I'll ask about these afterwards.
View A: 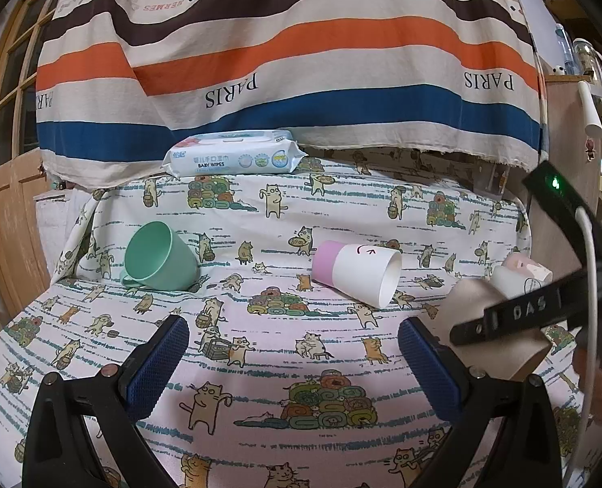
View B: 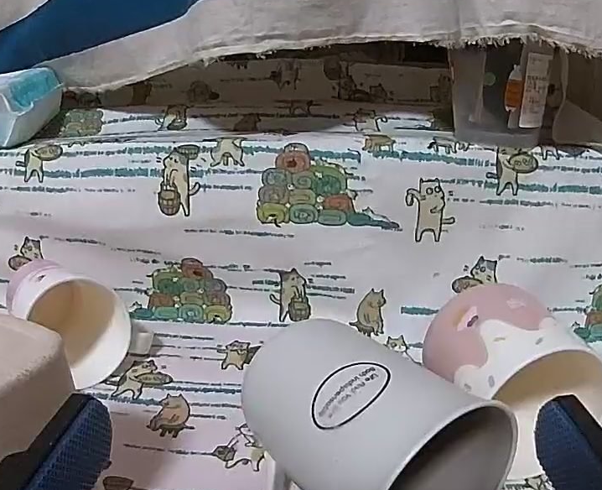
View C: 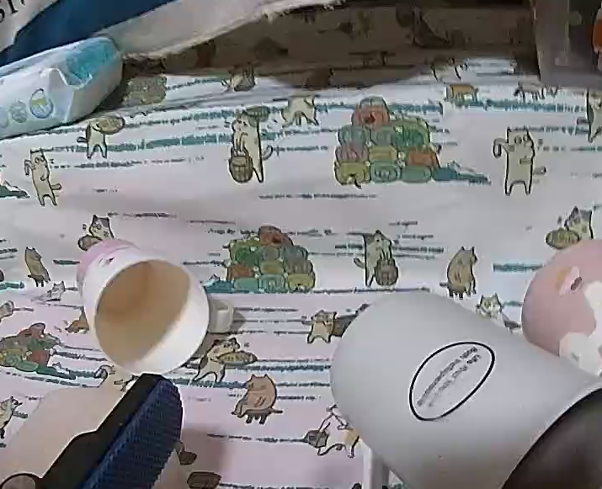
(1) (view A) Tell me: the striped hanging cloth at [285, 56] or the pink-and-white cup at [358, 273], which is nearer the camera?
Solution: The pink-and-white cup is nearer.
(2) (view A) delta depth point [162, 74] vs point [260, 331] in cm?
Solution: About 4.0 centimeters.
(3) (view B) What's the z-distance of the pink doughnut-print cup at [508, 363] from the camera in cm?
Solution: Estimated at 22.4 centimeters.
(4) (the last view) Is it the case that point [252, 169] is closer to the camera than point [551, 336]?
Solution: no
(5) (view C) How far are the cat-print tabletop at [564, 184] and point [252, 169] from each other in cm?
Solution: Straight line: 23.9 centimeters.
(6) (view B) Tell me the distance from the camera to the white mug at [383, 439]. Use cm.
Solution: Approximately 17.2 centimeters.
